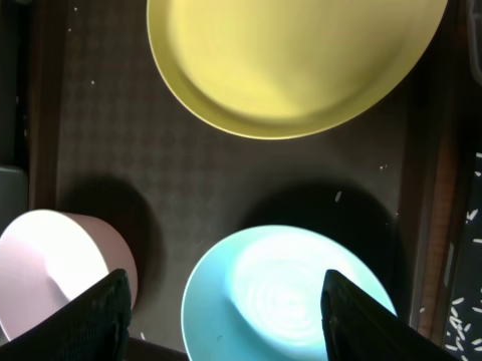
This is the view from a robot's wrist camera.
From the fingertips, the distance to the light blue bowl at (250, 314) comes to 14.8 centimeters.
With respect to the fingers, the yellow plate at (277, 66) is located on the right.
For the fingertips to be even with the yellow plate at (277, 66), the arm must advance 15.7 centimeters.
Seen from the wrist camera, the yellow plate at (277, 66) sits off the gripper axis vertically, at 4.9 centimeters up.
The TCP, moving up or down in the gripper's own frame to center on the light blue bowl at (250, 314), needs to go 11.0 centimeters down.
